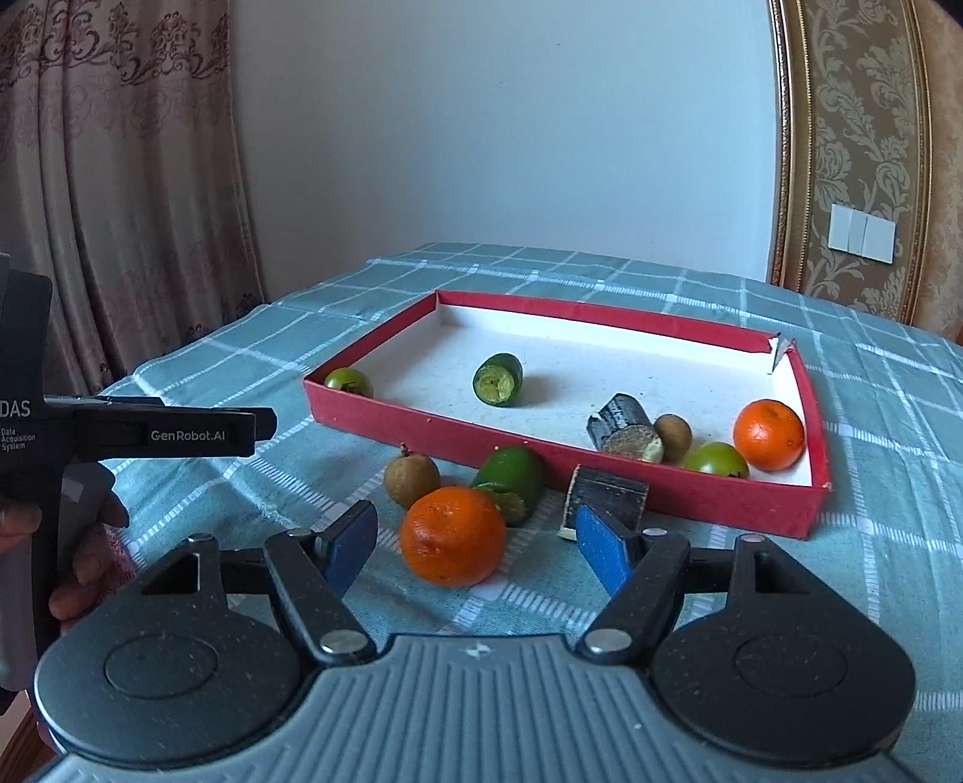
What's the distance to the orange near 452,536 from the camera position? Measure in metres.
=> The orange near 452,536 sits about 0.168 metres away.
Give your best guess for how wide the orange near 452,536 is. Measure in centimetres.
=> Looks like 4.3 centimetres.
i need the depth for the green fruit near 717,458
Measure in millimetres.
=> It's about 195 millimetres away.
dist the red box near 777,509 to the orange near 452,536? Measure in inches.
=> Approximately 6.0 inches.
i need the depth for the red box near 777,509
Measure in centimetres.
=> Maybe 17.7 centimetres.
